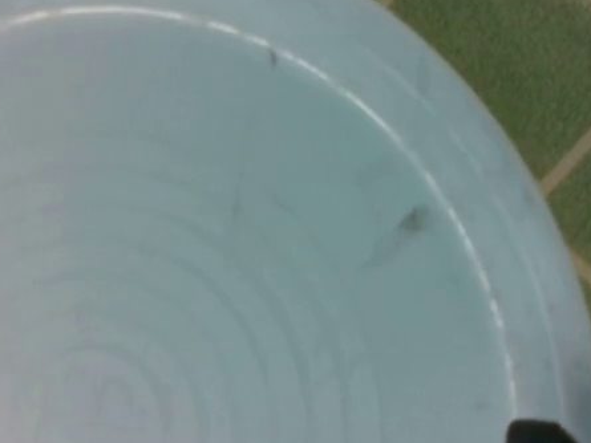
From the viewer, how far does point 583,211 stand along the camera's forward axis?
0.160 m

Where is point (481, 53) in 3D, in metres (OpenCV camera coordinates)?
(0.037, -0.034, 0.164)

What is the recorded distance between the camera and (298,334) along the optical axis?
0.512 ft

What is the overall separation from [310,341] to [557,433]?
59 millimetres

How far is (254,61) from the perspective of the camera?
16.0 centimetres

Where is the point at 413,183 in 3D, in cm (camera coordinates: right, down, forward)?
(2.3, -0.7, 15.4)

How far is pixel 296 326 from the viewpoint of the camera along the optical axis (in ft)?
0.513

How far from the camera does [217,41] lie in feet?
0.530

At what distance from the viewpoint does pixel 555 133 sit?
0.532 feet

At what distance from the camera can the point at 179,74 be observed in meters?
0.162

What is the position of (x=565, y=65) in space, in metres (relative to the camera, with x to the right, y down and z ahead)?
(0.053, -0.031, 0.163)

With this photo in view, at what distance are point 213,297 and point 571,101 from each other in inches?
3.19

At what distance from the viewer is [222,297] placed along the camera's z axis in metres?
0.158

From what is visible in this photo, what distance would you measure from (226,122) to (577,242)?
7.3cm

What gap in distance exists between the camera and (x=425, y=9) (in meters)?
0.166
